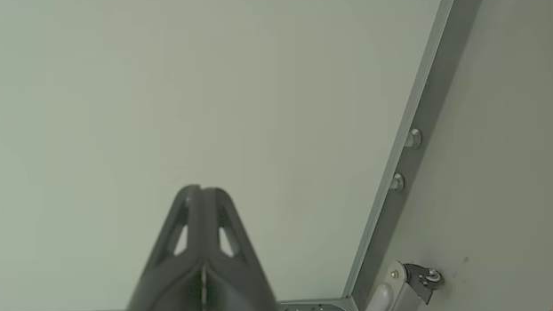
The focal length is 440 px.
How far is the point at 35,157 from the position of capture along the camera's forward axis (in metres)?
0.635

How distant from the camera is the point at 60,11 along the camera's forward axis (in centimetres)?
54.3

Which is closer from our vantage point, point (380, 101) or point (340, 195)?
point (380, 101)

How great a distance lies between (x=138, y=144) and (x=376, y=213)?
0.472 m

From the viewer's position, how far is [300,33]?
0.649 meters

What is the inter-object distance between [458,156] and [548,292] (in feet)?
0.780

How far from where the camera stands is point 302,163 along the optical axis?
2.553ft

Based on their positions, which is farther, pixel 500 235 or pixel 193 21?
pixel 500 235

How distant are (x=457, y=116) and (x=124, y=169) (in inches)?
21.44

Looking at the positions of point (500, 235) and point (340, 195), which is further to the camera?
point (340, 195)

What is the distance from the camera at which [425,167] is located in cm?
84.9

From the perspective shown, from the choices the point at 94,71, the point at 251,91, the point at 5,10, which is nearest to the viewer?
the point at 5,10

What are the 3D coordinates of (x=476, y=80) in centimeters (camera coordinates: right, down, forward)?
(29.6, -11.3, 72.5)

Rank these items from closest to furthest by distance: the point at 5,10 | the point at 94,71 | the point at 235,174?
1. the point at 5,10
2. the point at 94,71
3. the point at 235,174

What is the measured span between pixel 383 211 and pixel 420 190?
14.3 centimetres

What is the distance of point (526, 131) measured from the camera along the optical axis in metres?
0.639

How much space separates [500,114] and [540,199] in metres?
0.132

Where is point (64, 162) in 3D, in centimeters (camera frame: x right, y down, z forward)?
(-33.9, 1.1, 65.6)

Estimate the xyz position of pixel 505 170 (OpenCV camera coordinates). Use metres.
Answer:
(0.312, 0.021, 0.673)

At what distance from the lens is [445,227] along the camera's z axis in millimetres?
797

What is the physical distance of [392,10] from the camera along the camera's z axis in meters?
0.665

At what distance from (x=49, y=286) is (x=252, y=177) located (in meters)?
0.453

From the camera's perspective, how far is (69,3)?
0.541 meters
